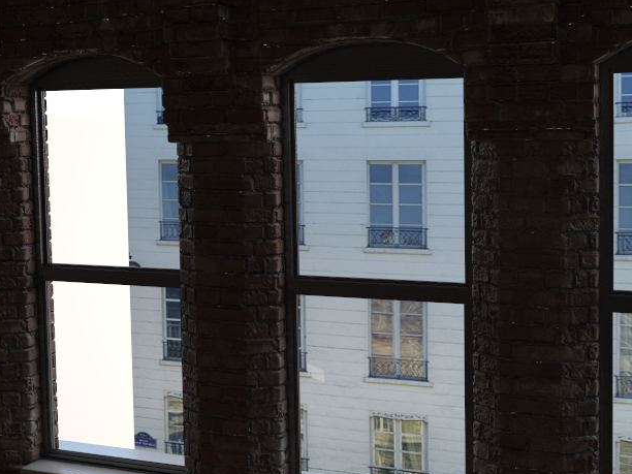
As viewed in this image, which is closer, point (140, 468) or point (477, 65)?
point (477, 65)

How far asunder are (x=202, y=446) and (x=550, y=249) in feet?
6.42

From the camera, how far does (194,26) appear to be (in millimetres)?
4023

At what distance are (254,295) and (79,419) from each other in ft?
4.50

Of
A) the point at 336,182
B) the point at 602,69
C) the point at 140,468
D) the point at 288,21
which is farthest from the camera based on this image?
the point at 140,468

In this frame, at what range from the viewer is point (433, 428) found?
13.9 ft

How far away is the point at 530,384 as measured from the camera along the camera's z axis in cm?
384

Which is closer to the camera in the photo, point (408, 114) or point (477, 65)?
point (477, 65)

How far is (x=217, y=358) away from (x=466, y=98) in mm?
1726

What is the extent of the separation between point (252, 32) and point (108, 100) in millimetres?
1025

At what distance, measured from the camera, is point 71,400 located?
5.03 m

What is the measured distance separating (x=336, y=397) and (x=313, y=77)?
4.96 ft

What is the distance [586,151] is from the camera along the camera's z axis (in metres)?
3.68

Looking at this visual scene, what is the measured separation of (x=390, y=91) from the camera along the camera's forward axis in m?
4.13

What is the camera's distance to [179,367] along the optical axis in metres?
4.73

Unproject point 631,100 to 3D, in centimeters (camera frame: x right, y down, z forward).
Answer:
(131, -57, 372)

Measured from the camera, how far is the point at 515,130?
3.74 meters

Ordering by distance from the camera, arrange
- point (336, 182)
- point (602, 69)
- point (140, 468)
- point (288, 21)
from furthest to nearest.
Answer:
point (140, 468), point (336, 182), point (288, 21), point (602, 69)

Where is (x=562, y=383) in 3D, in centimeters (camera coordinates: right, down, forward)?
(102, 61, 379)

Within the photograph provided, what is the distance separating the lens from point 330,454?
14.6 feet

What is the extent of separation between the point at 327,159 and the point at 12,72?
5.56 ft

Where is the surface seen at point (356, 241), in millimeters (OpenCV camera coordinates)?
(192, 18, 4289)
